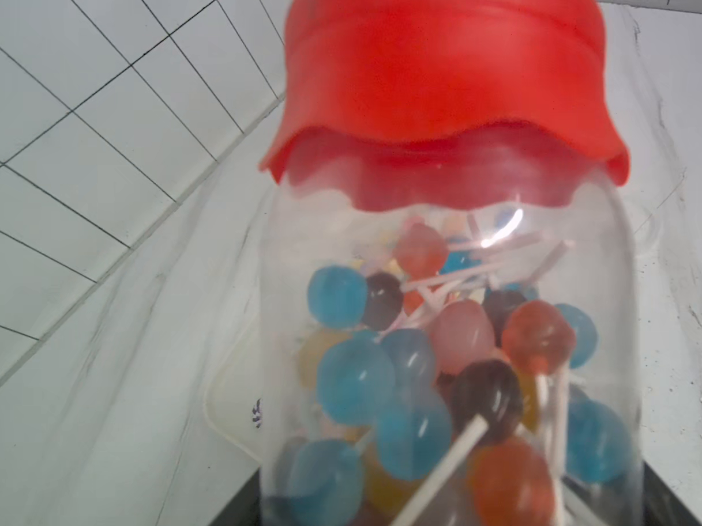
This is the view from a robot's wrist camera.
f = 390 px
Input: From the camera's point of view, is point x=244, y=259 more than 65 cm away?
Output: No.
Input: From the camera's point of view, is point x=158, y=188 more than 35 cm away?
Output: Yes.
Input: From the camera's point of view, is point x=83, y=432 more than 30 cm away?
Output: Yes.
Input: From the camera's point of view, is point x=175, y=259 more than 30 cm away?
Output: Yes.
Input: From the camera's point of view, is point x=664, y=19 more than 23 cm away?
Output: Yes.
